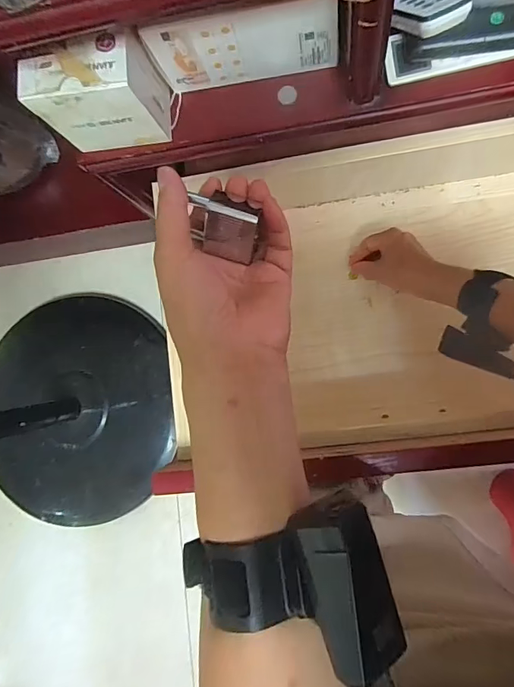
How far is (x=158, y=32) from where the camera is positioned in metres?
0.333

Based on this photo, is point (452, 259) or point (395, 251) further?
point (452, 259)

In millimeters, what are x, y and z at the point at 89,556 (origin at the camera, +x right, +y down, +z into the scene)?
(-286, 362, 793)

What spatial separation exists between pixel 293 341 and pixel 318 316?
0.160ft

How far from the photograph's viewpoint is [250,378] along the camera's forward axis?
21.5 cm

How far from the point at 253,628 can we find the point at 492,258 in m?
0.512

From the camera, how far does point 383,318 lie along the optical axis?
0.567 meters

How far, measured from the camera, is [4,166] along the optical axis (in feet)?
2.012

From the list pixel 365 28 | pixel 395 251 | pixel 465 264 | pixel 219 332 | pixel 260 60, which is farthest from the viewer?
pixel 465 264

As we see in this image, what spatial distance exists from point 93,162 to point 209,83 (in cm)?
14.2

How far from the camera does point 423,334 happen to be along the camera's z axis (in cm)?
55.3

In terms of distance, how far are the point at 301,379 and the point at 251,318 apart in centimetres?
36.1

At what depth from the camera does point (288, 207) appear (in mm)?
588

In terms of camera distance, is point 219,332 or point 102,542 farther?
point 102,542

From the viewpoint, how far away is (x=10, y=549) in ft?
2.694

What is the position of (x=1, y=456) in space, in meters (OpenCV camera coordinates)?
(-0.443, 0.191, 0.797)

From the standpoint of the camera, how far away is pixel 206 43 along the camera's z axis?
0.342 metres

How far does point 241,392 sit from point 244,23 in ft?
1.000

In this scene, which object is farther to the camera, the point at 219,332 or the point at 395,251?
the point at 395,251

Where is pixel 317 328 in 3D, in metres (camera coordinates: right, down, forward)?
(0.084, -0.023, 0.577)

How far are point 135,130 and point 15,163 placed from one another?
351mm

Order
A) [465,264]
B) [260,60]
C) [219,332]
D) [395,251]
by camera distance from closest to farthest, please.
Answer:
[219,332], [260,60], [395,251], [465,264]

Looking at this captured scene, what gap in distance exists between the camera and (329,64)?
0.376m
